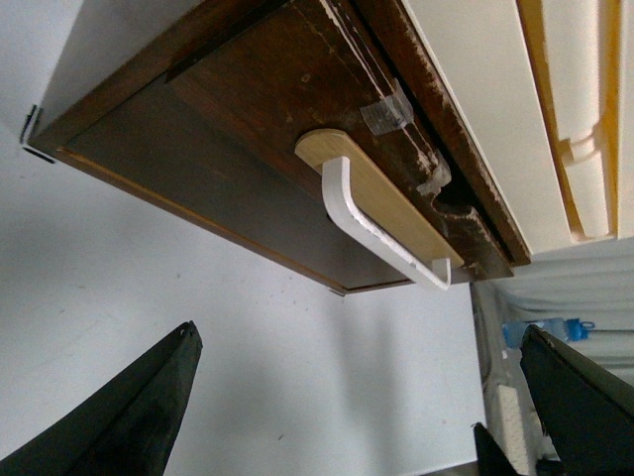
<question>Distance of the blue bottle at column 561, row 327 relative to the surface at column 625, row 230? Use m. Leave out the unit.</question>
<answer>1.007</answer>
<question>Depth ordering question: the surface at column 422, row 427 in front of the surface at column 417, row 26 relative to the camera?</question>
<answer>no</answer>
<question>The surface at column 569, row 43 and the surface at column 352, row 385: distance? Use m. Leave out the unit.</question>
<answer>0.386</answer>
